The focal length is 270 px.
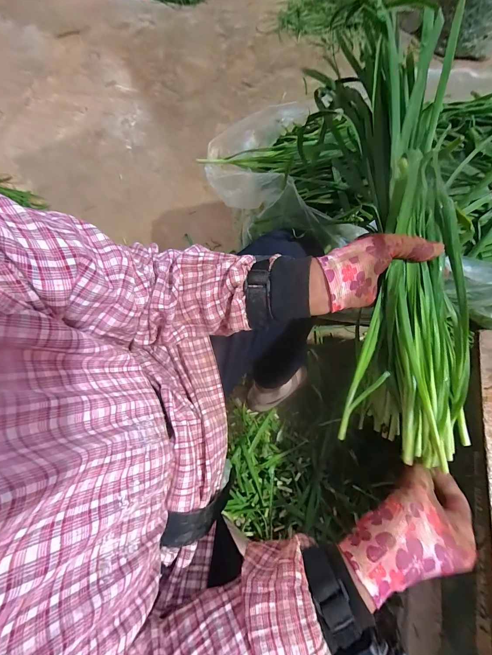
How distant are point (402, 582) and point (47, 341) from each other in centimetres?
32.6

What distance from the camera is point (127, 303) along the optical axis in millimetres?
255

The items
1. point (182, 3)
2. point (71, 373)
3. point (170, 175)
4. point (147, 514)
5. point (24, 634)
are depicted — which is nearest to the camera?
point (24, 634)

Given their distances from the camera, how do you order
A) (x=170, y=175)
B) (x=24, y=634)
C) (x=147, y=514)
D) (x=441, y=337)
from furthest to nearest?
(x=170, y=175), (x=441, y=337), (x=147, y=514), (x=24, y=634)

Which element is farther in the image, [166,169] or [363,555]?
[166,169]

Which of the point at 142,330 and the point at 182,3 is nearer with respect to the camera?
the point at 142,330

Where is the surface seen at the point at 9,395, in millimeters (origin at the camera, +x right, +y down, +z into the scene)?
(-133, 38, 165)

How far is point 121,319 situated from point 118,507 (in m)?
0.146

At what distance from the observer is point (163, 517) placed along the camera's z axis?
10.33 inches

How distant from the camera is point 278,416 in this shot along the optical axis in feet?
2.363

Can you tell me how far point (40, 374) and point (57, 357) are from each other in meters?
0.018

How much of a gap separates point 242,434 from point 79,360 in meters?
0.551

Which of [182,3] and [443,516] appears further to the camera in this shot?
[182,3]

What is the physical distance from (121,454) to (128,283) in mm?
140

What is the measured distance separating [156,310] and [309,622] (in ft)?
0.953

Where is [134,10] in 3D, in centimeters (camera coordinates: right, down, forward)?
(-72.9, -210.5, 176.0)

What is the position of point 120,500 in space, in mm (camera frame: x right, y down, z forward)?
(-88, 122, 206)

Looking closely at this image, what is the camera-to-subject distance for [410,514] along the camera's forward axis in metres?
0.243

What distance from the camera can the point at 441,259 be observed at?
0.880 feet

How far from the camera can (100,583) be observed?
0.628 feet

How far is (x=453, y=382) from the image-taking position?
11.43 inches

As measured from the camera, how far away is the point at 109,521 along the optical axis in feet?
0.635

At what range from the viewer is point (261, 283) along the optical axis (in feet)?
0.941
